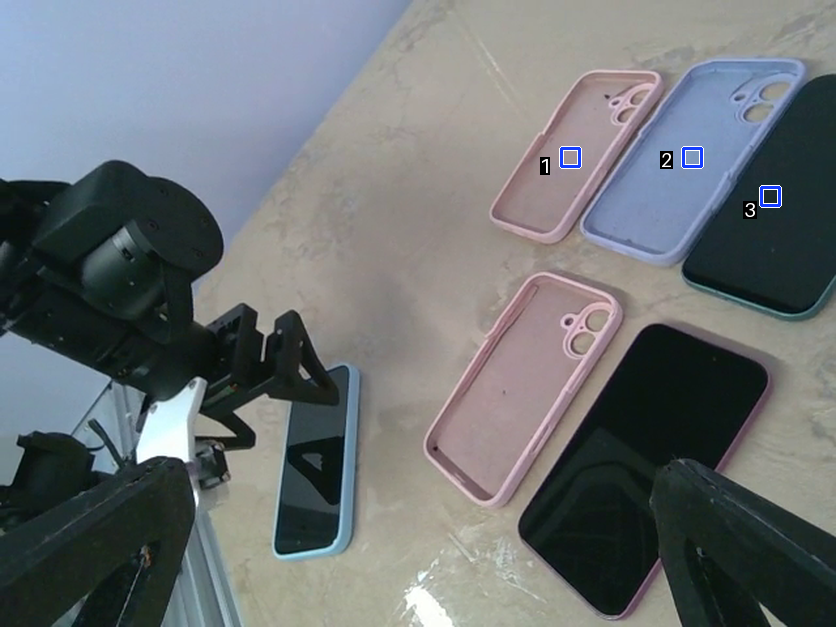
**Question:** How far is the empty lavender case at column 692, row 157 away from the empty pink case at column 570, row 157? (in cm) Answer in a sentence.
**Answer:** The Euclidean distance from the empty lavender case at column 692, row 157 to the empty pink case at column 570, row 157 measures 9.5 centimeters.

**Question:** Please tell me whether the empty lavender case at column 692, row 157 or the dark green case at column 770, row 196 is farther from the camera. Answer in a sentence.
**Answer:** Looking at the empty lavender case at column 692, row 157 and the dark green case at column 770, row 196, the one further back is the empty lavender case.

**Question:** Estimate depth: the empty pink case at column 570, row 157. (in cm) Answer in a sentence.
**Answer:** The estimated depth of the empty pink case at column 570, row 157 from the camera is 40.1 centimeters.

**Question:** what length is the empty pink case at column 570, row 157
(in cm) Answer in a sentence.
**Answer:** Along its longest axis, the empty pink case at column 570, row 157 measures 16.0 centimeters.

